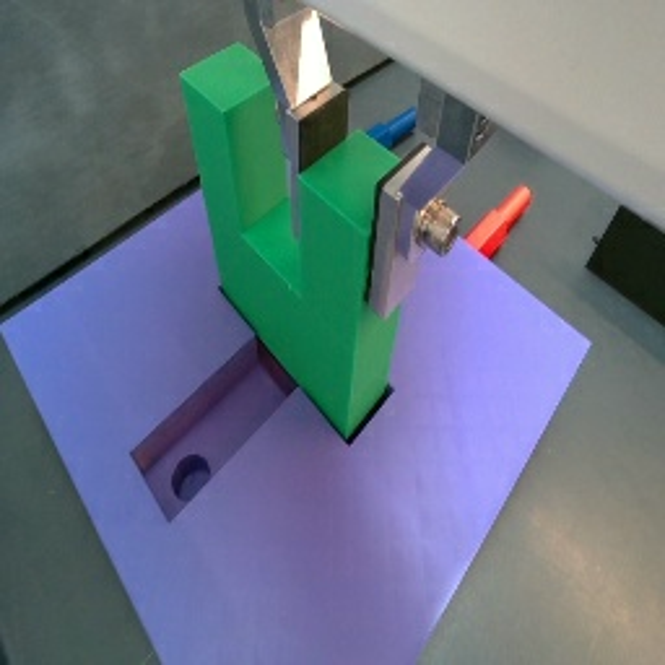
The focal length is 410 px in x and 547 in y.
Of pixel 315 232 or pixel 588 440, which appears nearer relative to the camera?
pixel 315 232

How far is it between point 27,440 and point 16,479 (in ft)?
0.06

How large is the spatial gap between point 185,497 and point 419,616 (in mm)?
122

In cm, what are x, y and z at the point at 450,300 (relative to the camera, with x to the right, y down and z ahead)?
(7.3, -1.5, 23.5)

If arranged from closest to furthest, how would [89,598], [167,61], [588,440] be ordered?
[89,598]
[588,440]
[167,61]

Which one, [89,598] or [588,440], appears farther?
[588,440]

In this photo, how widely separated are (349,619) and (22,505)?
0.631 ft

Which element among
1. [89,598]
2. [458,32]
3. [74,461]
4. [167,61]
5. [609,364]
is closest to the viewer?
[458,32]

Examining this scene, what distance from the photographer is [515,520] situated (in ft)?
0.76

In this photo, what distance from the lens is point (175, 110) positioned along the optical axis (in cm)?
34.1

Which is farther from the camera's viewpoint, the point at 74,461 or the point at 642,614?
the point at 642,614

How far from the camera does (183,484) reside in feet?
0.70

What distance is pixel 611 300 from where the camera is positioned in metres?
0.31

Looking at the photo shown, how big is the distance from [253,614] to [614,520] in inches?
8.25

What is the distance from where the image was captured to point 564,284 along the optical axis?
1.046ft

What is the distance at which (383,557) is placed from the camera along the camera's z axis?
0.17 metres

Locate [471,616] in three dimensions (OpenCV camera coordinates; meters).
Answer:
(0.076, 0.109, 0.208)

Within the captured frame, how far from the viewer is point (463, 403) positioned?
8.01 inches

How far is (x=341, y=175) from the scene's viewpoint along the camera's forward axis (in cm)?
13.2

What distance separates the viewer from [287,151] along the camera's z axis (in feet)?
0.44

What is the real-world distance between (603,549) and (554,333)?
9.5 cm

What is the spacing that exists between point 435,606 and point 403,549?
0.02 metres

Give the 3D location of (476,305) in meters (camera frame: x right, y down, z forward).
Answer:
(0.088, -0.013, 0.234)
